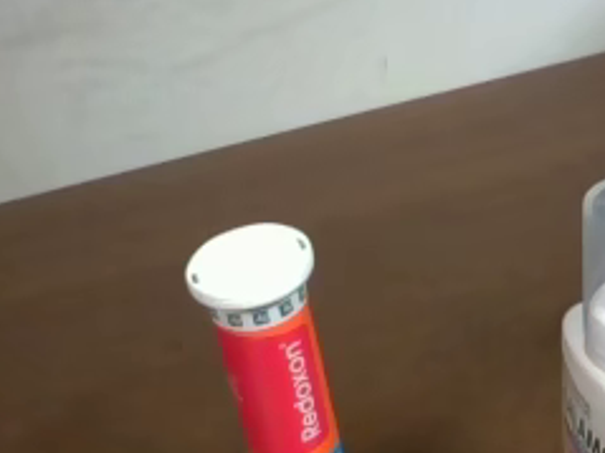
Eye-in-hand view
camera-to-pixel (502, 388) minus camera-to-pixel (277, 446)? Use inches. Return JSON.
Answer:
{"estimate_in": 4.6}
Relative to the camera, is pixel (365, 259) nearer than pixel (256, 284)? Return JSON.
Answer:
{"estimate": false}
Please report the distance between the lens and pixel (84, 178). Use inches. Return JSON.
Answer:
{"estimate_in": 25.0}
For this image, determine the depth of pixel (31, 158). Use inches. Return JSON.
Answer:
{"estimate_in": 24.4}
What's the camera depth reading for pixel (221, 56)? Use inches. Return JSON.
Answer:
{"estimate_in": 24.0}
